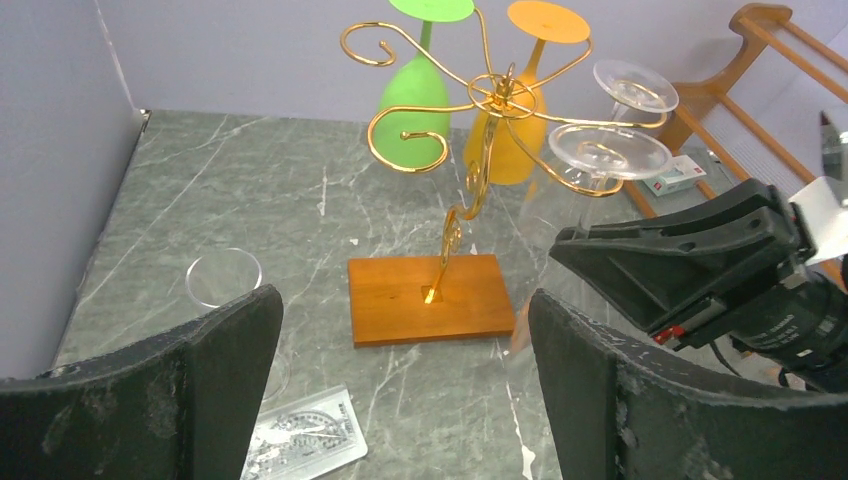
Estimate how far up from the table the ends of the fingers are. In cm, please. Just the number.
37.5
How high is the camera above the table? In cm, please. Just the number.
50.3
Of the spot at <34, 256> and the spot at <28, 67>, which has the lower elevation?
spot at <34, 256>
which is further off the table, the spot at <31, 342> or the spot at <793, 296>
spot at <793, 296>
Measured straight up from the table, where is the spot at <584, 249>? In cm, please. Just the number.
30.1
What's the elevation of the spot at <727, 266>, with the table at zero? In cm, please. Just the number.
34.2
